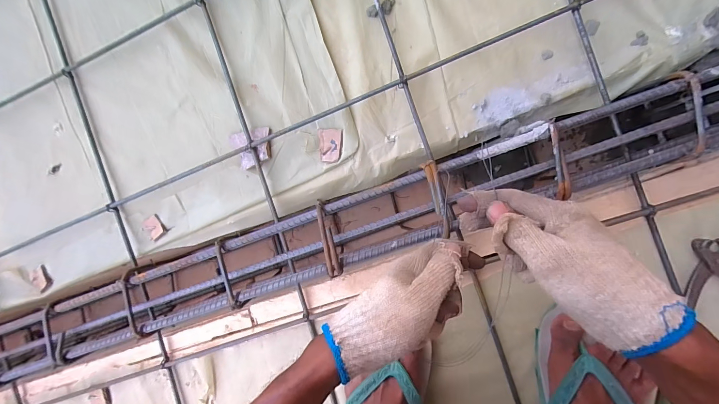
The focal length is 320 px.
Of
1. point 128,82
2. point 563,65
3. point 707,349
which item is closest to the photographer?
point 707,349

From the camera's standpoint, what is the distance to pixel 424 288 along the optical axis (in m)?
0.268

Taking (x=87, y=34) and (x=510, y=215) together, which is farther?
(x=87, y=34)

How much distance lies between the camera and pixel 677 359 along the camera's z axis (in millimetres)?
208

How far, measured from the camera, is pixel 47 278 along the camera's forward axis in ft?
1.786

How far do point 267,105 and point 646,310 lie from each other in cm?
46.6

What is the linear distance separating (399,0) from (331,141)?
8.23 inches

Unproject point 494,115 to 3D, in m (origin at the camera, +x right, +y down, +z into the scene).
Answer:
(0.181, -0.116, 0.424)

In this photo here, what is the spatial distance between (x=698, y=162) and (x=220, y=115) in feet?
2.081

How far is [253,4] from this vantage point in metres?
0.451

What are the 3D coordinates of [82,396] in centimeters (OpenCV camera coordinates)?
(-44.4, 31.2, 50.8)

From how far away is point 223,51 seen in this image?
461 mm

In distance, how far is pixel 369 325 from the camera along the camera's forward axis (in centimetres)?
25.5

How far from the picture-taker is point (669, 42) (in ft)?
1.226

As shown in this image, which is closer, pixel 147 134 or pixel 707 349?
pixel 707 349

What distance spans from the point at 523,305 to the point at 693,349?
0.698ft

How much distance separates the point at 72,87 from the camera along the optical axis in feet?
1.649

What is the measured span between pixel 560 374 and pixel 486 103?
34.9cm

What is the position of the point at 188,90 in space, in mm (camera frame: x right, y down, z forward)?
(-258, -168, 478)

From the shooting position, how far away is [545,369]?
398 millimetres

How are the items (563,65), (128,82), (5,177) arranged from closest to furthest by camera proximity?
(563,65) < (128,82) < (5,177)

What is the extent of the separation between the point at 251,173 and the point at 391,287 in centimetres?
31.2
